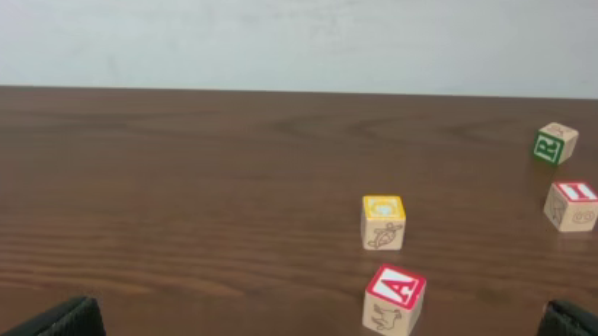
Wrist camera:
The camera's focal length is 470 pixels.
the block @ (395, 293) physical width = 3.4 centimeters
